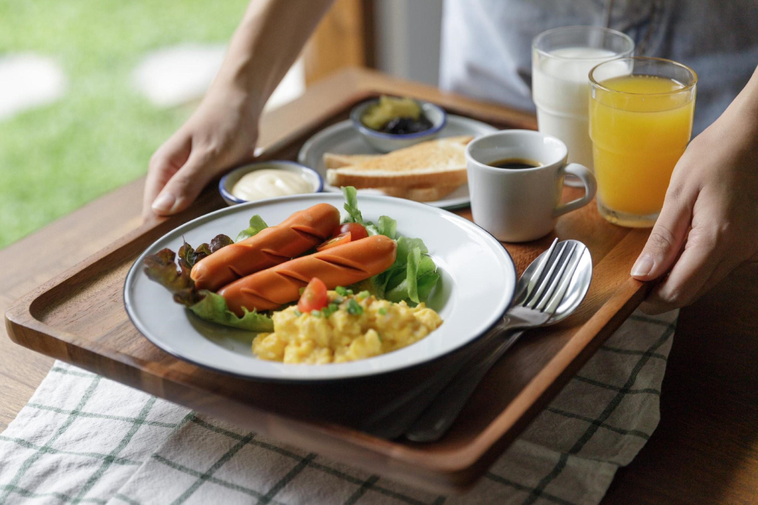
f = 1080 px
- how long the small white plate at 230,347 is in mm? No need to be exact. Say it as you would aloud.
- Two hundred thirty-three millimetres.
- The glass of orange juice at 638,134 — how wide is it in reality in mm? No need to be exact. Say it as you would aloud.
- Sixty-nine millimetres.
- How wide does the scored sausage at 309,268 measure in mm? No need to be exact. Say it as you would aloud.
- Twenty-four millimetres.
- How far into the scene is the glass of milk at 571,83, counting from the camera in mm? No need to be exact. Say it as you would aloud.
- Eight hundred one millimetres.
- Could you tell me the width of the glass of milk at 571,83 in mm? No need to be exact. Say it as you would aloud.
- Seventy-seven millimetres.
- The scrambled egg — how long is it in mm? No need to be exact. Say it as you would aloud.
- One hundred four millimetres.
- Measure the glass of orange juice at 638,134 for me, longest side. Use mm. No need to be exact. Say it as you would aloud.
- One hundred seventeen millimetres.
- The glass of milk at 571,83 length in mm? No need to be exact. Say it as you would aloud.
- One hundred twenty millimetres.
